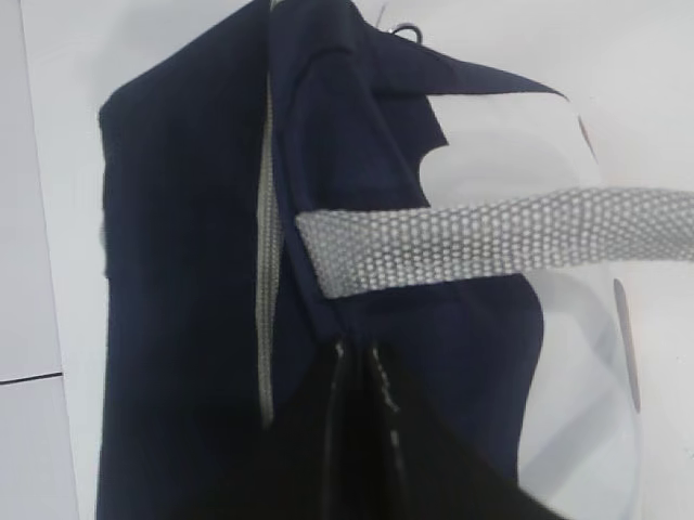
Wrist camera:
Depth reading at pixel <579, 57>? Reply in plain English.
I'd estimate 8.4 in.
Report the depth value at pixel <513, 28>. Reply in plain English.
9.0 in from the camera.
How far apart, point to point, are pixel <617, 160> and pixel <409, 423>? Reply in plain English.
About 6.3 in apart.
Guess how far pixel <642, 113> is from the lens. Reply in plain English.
Roughly 7.8 in from the viewpoint.
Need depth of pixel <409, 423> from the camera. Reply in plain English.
3.3 in or so.
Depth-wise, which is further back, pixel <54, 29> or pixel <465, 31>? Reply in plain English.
I'd go with pixel <54, 29>.
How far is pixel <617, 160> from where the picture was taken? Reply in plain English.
Its depth is about 8.0 in.
